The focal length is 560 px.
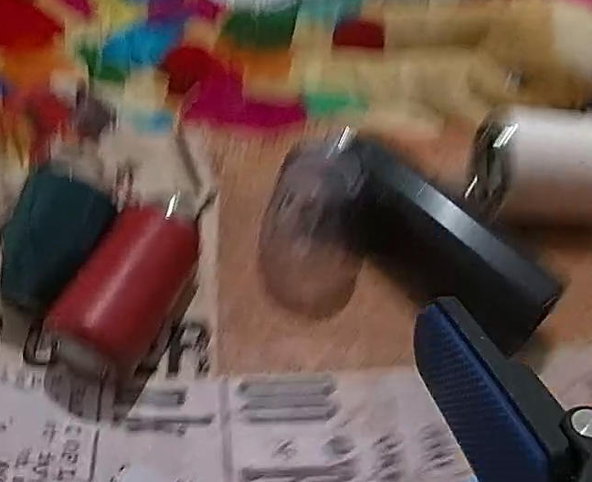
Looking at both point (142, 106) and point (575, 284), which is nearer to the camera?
point (575, 284)

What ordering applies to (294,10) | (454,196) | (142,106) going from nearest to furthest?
(454,196) → (142,106) → (294,10)

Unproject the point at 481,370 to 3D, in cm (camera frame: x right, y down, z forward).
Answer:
(3.4, 2.4, 9.8)

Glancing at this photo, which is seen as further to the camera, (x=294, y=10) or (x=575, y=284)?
(x=294, y=10)

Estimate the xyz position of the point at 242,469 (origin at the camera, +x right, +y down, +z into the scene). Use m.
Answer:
(-0.024, 0.126, 0.291)

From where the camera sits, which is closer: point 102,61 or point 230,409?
point 230,409

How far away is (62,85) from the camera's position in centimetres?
55.4

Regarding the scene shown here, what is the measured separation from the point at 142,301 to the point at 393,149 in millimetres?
207

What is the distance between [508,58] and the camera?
73.8 centimetres

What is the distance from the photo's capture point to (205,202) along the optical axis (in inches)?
16.93

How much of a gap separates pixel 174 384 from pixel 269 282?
0.099 meters

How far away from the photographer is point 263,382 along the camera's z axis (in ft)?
1.084

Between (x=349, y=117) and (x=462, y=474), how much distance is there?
0.451 metres

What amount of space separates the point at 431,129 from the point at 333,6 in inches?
11.48

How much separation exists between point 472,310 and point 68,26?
67.9 centimetres

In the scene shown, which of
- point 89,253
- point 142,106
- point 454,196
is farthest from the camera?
point 142,106

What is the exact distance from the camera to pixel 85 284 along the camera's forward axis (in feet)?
0.985

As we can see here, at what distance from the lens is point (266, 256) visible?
0.378 metres

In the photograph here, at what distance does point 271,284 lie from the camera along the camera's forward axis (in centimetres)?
38.2

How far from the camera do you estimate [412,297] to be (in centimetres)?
38.5

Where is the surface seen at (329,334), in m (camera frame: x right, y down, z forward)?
(0.023, 0.060, 0.360)

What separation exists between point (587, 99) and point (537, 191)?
0.453 meters

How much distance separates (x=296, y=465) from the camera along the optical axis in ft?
0.972
